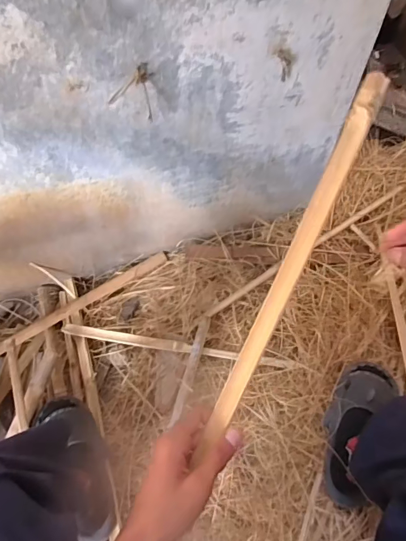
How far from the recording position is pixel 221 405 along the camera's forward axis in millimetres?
435

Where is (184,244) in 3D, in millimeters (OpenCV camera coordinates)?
(-48, -69, 1107)

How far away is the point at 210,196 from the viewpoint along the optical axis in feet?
3.263

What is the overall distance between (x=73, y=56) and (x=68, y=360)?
26.07 inches

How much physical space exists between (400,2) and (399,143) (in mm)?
614

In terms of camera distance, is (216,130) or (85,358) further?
(85,358)

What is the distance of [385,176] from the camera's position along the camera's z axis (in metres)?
1.149

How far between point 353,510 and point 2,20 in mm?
1016

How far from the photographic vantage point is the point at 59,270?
1055mm

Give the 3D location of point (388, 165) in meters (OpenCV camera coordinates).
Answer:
(0.507, -0.287, 1.147)

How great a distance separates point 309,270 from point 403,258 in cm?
65.0

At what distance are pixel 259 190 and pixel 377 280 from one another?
36.4 cm

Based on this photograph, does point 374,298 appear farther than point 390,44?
No

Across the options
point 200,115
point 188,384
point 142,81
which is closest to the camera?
point 142,81

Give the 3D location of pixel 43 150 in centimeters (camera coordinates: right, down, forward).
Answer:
(-28.6, -21.5, 75.2)

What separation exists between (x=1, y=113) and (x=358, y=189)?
0.888 metres

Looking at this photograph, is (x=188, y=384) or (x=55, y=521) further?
(x=188, y=384)

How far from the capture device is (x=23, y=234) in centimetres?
91.5

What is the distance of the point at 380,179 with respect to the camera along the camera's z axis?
45.34 inches

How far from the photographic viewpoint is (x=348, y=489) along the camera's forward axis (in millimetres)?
841

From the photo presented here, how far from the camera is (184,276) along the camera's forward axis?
1.059m

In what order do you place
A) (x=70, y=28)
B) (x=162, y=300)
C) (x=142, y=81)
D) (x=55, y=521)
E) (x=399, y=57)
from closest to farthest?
(x=55, y=521)
(x=70, y=28)
(x=142, y=81)
(x=162, y=300)
(x=399, y=57)

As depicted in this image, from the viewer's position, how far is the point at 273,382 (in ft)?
3.041
